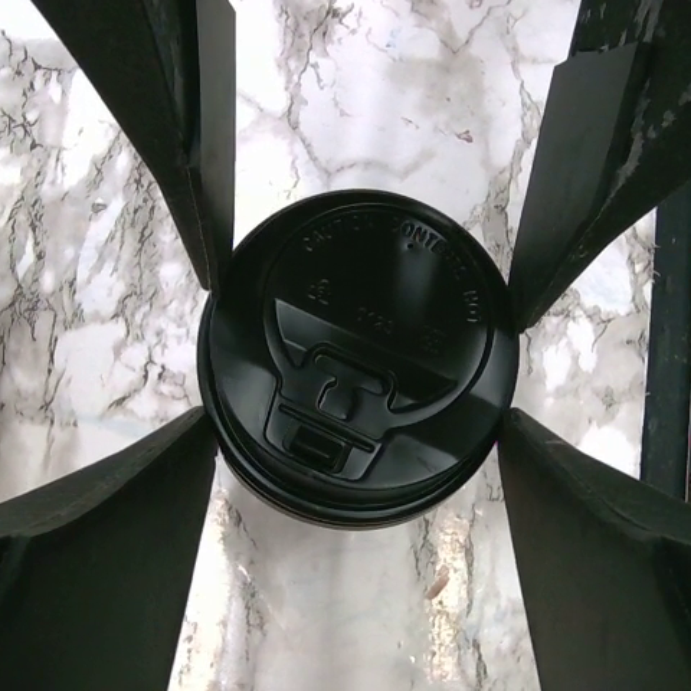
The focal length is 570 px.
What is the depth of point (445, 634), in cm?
24.4
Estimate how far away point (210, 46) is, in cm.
10.1
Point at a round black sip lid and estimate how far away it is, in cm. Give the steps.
Location: (359, 341)
Endpoints: (358, 190), (358, 526)
Size in the image = 526 - 190 = 336 px
Physical size ~ 8.6 cm
Depth = focal length * physical size / size in the image = 570 * 8.6 / 336 = 14.6 cm
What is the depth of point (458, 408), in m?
0.138
